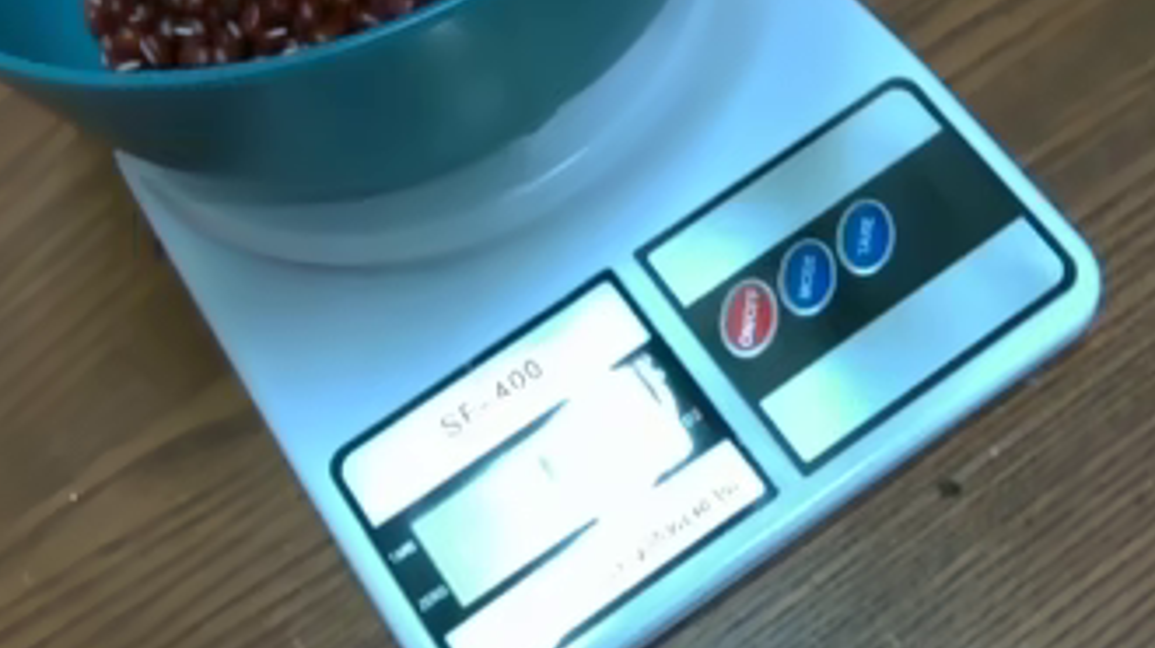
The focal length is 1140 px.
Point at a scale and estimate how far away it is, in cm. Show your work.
Location: (600, 352)
Edge pixels: (290, 463), (923, 67)
Apparent size = √((923 - 290)² + (463 - 67)²) = 747 px
Real size ≈ 15.2 cm
Distance from the camera = focal length · real size / apparent size = 1140 · 15.2 / 747 = 23.2 cm
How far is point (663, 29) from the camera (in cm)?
22.7
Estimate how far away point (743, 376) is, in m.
0.220
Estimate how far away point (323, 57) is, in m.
0.154
